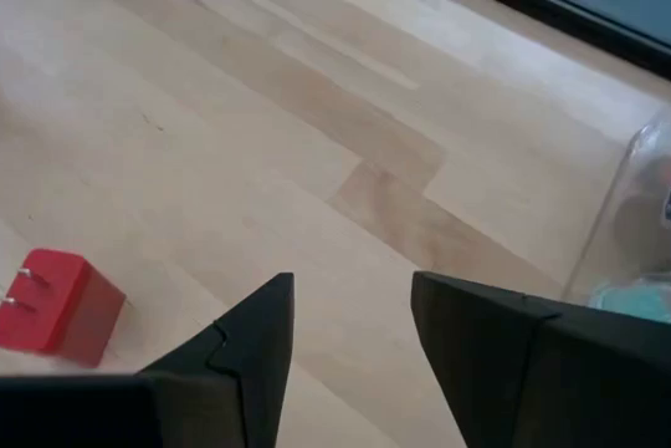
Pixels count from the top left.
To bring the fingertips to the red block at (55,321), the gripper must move 0.129 m left, 0.048 m down and 0.056 m forward.
